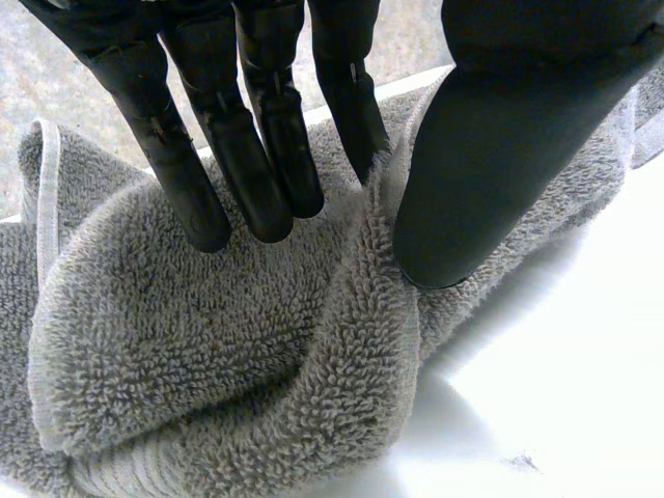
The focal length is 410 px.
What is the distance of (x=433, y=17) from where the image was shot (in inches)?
33.87

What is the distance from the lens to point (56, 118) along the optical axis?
1.854ft

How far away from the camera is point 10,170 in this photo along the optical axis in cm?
55.5

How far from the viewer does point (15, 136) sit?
0.546 meters

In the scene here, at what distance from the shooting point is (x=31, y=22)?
1.715 ft

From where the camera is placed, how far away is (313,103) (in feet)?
2.520

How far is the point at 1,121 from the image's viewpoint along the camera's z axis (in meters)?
0.535

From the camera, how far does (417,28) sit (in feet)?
2.782

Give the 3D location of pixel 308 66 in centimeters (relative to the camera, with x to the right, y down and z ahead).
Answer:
(-4.4, -33.9, 74.0)

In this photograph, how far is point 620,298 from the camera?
31.1 cm

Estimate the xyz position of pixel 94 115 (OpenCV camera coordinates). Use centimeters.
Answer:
(-34.7, -19.9, 58.8)
